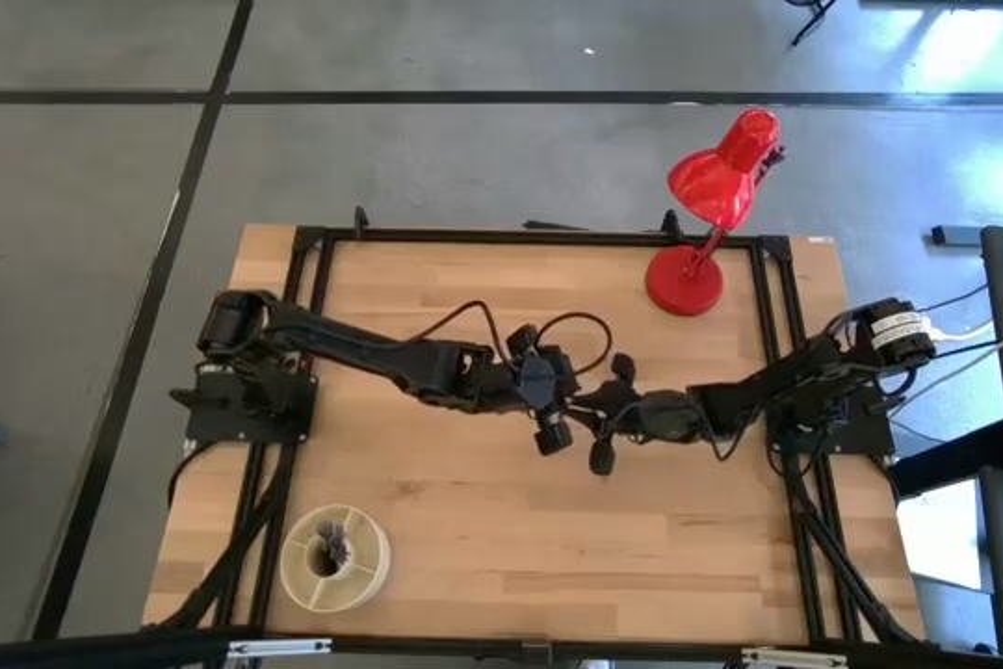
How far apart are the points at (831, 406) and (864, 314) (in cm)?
21.9
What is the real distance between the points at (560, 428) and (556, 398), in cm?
4.9
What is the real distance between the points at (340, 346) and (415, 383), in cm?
9.5
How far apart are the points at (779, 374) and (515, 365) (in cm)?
34.1
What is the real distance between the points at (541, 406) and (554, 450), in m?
0.065
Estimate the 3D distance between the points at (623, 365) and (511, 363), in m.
0.288
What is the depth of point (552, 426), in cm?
79.2
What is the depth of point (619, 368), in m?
0.921
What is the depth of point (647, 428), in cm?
87.2
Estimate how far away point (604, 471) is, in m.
0.878
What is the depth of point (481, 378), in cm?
71.2
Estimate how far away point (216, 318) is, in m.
0.684
